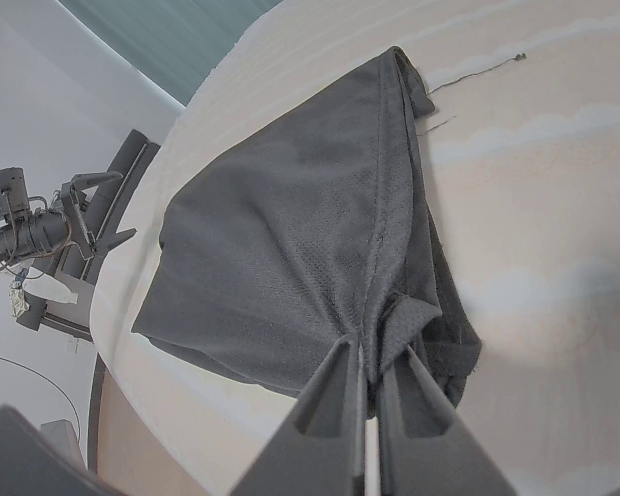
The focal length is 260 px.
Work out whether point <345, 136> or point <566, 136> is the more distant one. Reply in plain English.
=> Comparing how far point <345, 136> and point <566, 136> are from the camera, the farther is point <345, 136>.
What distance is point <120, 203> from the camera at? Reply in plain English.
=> The range from the camera to point <120, 203> is 178.0 cm.
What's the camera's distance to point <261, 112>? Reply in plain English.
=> The depth of point <261, 112> is 31.4 cm.
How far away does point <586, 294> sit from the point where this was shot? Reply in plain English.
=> The depth of point <586, 294> is 6.2 cm.
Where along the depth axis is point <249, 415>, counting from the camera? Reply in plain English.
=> Seen from the camera, point <249, 415> lies at a depth of 14.7 cm.
